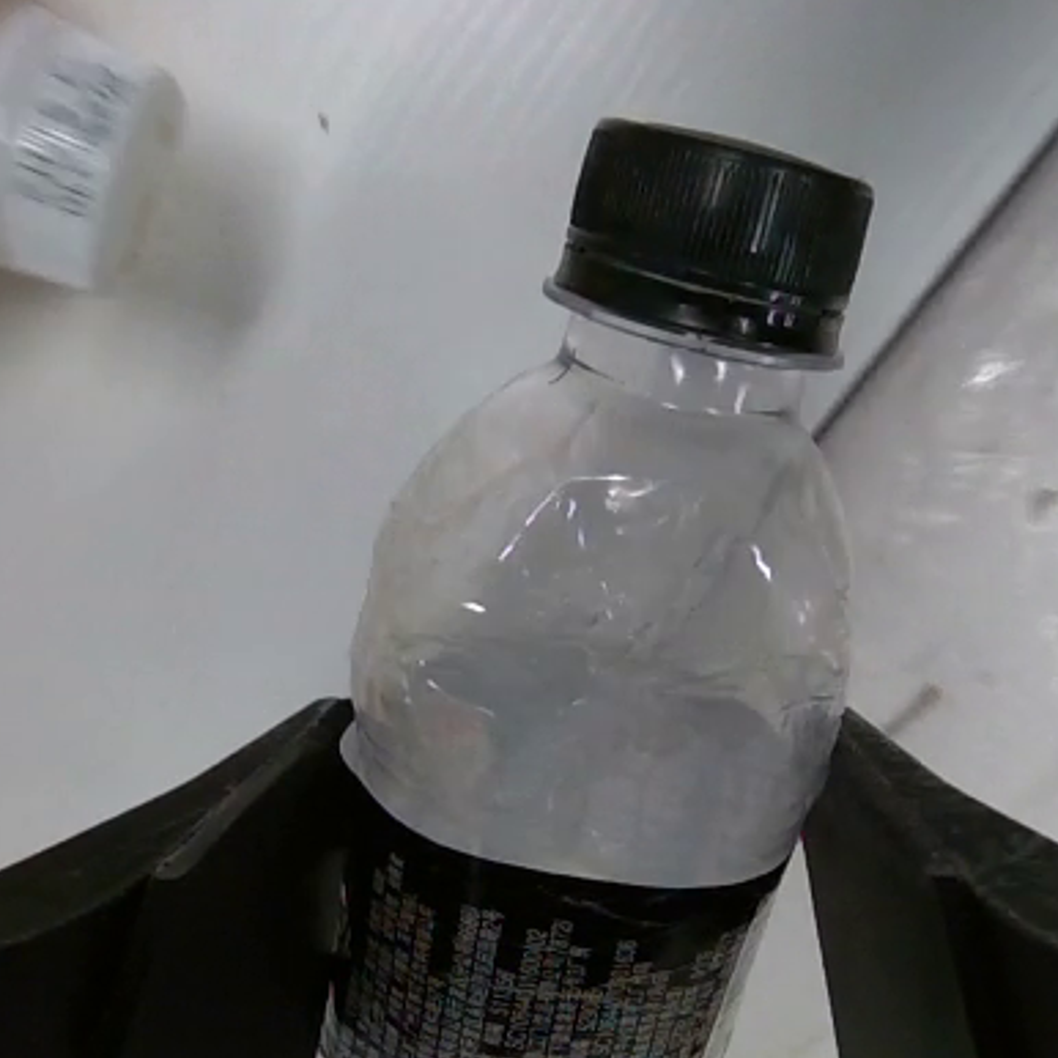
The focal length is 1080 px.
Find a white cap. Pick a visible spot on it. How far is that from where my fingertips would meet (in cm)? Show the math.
Where the fingertips would meet: pixel (579, 721), depth ~ 14.9 cm
White cap: pixel (69, 124), depth ~ 11.9 cm
Forward = object depth - fingertip depth = 11.9 - 14.9 = -3.0 cm
Right of the fingertips ~ -5.6 cm
Down from the fingertips ~ -7.0 cm
Distance = sqrt(forward**2 + right**2 + down**2) = sqrt((-3.0)**2 + (-5.6)**2 + (-7.0)**2) = 9.5 cm
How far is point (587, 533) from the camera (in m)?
0.11
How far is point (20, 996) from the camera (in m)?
0.06
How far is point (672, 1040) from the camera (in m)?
0.12
